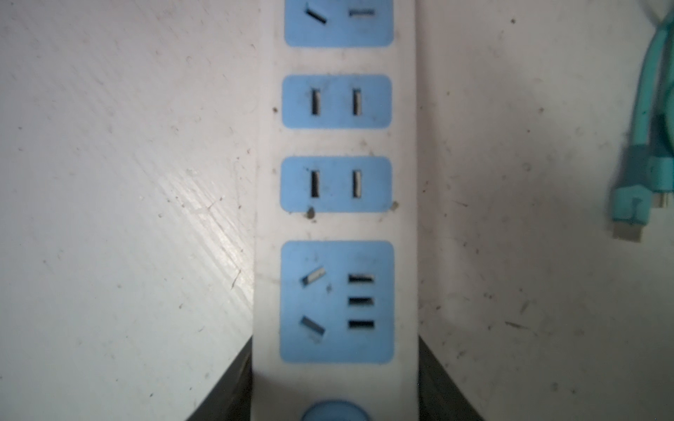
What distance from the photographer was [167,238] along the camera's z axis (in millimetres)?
102

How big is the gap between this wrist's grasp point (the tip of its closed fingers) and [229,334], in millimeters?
47

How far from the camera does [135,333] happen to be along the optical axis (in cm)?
10.2

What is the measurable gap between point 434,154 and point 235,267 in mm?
99

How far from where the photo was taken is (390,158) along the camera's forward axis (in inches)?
2.97

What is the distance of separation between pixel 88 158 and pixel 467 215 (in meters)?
0.166

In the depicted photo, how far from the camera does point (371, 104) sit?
0.249 ft

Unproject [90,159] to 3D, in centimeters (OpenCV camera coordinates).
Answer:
(-10.4, -1.9, 10.0)

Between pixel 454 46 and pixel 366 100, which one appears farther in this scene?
pixel 454 46

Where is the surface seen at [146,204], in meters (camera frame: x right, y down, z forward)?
(-0.081, -0.001, 0.101)

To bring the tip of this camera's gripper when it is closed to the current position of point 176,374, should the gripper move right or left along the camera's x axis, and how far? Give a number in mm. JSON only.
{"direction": "left", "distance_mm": 69}

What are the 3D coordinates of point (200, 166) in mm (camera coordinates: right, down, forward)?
(-58, -16, 102)

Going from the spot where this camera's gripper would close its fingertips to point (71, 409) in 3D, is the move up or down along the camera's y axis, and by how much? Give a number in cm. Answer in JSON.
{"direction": "down", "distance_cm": 3.1}

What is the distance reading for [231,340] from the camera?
10.4 centimetres

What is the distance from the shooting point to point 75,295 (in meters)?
0.101

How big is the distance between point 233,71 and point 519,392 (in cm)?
18.5

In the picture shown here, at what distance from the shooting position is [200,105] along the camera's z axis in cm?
10.1

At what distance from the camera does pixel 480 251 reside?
0.351 feet

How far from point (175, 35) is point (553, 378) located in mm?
220

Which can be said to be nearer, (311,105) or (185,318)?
(311,105)

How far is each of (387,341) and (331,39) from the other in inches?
3.60

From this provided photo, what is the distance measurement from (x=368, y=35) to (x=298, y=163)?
46 mm

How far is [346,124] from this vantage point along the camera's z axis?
75 mm

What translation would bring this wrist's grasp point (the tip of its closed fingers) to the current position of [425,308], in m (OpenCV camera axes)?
(0.042, -0.007, 0.012)

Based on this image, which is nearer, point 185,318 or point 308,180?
point 308,180
